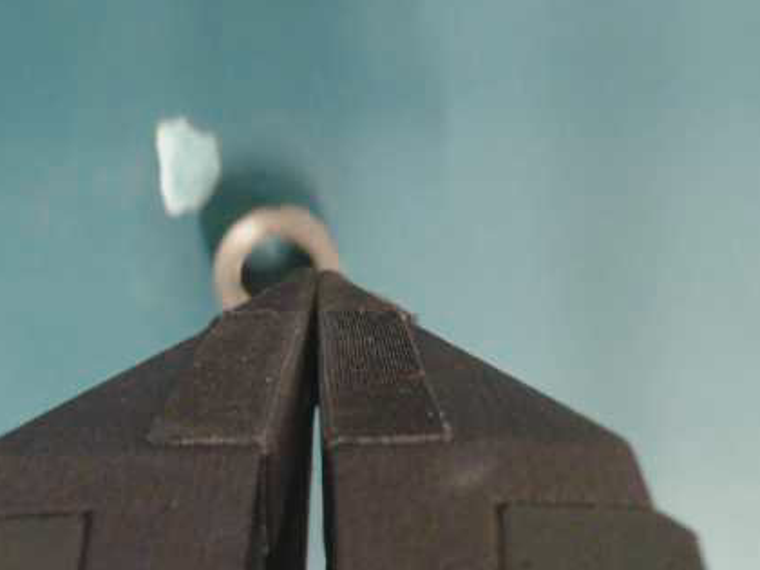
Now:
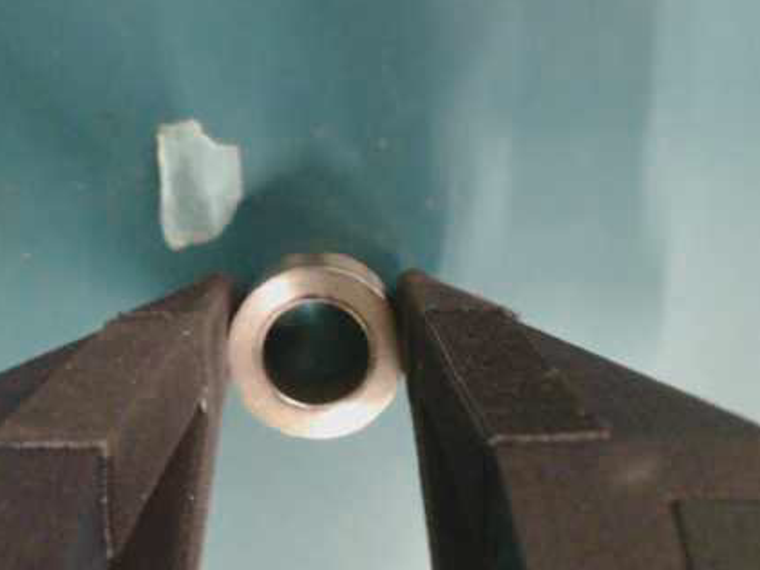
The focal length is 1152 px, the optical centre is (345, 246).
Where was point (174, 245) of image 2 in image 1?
[173, 211]
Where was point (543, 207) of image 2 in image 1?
[440, 164]
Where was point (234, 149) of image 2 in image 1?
[211, 135]
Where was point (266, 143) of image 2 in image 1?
[235, 131]
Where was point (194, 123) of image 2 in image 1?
[182, 119]
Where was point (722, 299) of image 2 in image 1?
[580, 224]
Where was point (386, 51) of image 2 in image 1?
[316, 58]
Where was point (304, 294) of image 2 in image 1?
[267, 230]
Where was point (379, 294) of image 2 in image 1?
[319, 225]
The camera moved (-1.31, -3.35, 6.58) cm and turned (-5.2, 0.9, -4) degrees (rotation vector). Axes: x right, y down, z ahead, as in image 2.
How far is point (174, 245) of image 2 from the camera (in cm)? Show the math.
Match in image 1: (173, 211)
Lens distortion: small
With the camera's turn undone = (173, 211) rotated by (5.2, -0.9, 4) degrees = (160, 93)
Shift in y = 93 - 245 = -152 px
Pixels from centre = 93 - 246 = -153 px
Depth = (focal length * move down - pixels from centre * move ahead) / shift = (1152 * (-3.35) - (-153) * 6.58) / (-152) = (-3859.2 - (-1006.74)) / (-152) = -2852.46 / (-152) = 18.8 cm
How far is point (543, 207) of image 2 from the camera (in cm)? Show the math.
Match in image 1: (440, 164)
Lens distortion: small
With the camera's turn undone = (440, 164) rotated by (5.2, -0.9, 4) degrees = (432, 64)
Shift in y = 64 - 207 = -143 px
Pixels from centre = 64 - 246 = -182 px
Depth = (focal length * move down - pixels from centre * move ahead) / shift = (1152 * (-3.35) - (-182) * 6.58) / (-143) = (-3859.2 - (-1197.56)) / (-143) = -2661.64 / (-143) = 18.6 cm
